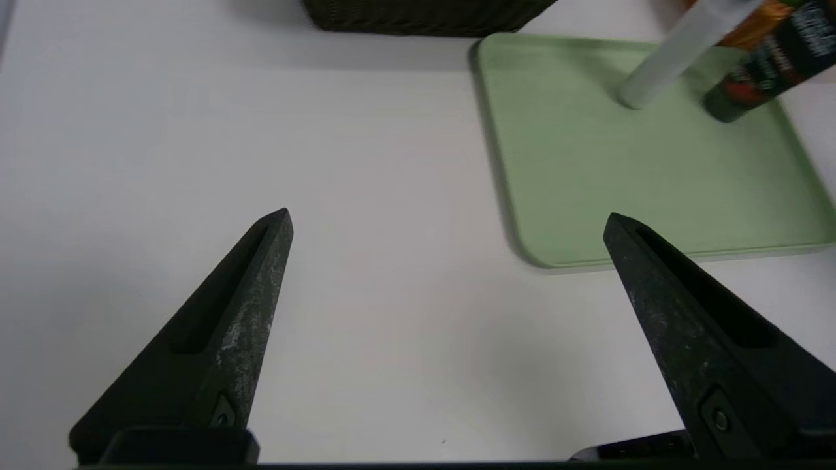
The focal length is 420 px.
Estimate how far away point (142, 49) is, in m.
0.380
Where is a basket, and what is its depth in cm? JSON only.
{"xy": [431, 21], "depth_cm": 42.7}
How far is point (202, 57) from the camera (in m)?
0.389
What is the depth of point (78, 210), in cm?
31.8
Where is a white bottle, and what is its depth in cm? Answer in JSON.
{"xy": [707, 23], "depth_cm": 36.4}
